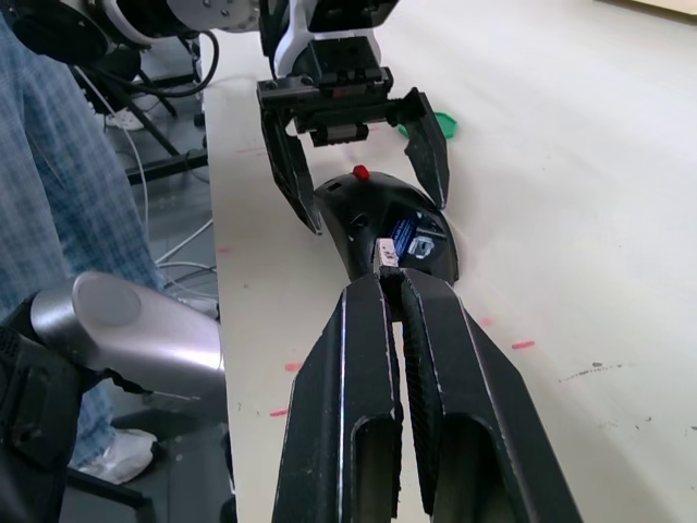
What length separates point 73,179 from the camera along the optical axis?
2.660 ft

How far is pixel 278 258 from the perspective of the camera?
0.247m

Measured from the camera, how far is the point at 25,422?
25.6cm

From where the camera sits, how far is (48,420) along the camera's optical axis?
27.3 cm

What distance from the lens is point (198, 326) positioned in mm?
438

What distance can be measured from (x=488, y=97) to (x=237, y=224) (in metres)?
0.259

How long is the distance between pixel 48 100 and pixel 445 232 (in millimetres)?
798

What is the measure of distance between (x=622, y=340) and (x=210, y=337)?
367mm

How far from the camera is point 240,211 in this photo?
279mm

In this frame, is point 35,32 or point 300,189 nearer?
point 300,189

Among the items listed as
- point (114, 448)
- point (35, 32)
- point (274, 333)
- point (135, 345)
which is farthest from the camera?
point (114, 448)

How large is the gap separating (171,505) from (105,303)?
0.743m

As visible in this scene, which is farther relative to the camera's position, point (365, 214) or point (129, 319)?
point (129, 319)

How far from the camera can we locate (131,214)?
0.969m

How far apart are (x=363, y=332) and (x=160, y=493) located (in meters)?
1.069

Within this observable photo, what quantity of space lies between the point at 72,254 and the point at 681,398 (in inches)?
39.60

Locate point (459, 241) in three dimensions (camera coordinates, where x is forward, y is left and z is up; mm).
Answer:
(248, -65, 10)

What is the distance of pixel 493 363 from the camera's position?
2.62 inches

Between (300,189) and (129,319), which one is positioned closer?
(300,189)

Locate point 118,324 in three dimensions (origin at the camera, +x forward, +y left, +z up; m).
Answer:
(0.365, 0.197, -0.057)

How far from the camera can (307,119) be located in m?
0.252

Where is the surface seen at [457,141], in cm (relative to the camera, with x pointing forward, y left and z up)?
(32.7, -8.5, 9.0)

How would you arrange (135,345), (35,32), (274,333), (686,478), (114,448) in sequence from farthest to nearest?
(114,448), (135,345), (35,32), (274,333), (686,478)
